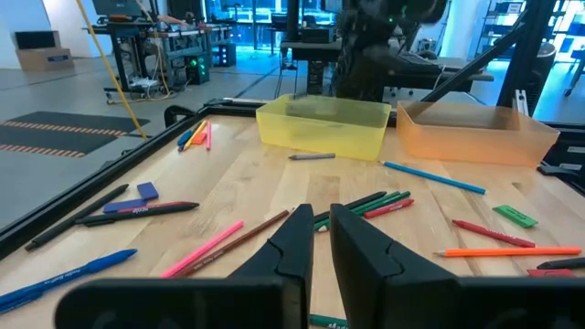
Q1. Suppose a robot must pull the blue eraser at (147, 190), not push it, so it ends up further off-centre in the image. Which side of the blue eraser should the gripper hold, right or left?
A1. Left

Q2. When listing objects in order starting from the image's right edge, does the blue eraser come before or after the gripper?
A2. After

